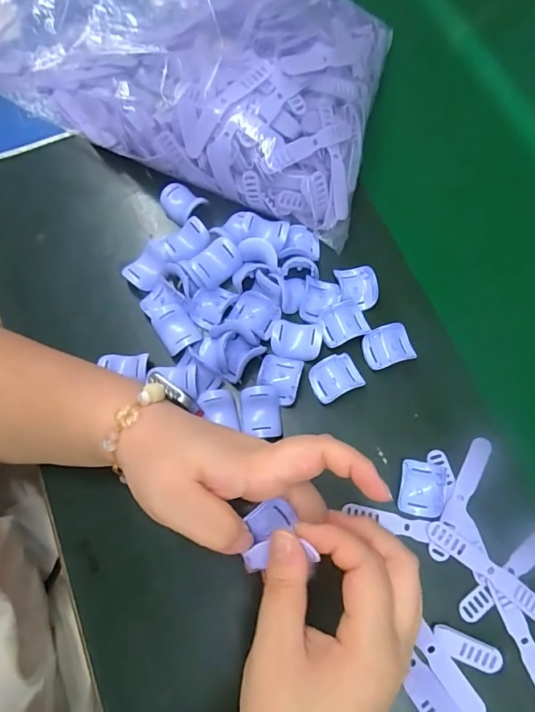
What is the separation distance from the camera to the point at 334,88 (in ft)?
1.28

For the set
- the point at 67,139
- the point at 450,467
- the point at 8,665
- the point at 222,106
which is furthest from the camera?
the point at 67,139

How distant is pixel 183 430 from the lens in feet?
0.82

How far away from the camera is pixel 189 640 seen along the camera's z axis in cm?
29.3

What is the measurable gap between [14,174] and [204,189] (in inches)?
7.52

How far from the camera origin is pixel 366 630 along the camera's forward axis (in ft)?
0.63

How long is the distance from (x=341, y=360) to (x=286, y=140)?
0.587ft

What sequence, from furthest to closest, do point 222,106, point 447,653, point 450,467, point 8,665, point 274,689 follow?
1. point 222,106
2. point 450,467
3. point 447,653
4. point 8,665
5. point 274,689

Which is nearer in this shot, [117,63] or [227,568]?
[227,568]

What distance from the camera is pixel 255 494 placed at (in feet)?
0.75

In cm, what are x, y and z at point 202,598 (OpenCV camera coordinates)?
(-4.5, 16.7, 30.1)

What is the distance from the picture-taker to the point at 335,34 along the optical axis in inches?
15.42

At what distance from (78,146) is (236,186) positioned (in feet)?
0.58

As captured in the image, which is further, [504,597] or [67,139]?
[67,139]

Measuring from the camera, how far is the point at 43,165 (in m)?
0.45

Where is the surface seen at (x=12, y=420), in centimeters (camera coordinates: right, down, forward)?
(-16.0, 4.1, 28.6)

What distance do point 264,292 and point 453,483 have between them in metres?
0.20

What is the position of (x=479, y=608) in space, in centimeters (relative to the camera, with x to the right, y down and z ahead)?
(14.3, 17.0, 28.9)

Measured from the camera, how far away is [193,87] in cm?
36.2

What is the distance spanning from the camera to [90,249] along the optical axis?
0.40m

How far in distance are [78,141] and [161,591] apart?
0.41m

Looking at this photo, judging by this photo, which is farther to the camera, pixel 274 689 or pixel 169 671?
pixel 169 671
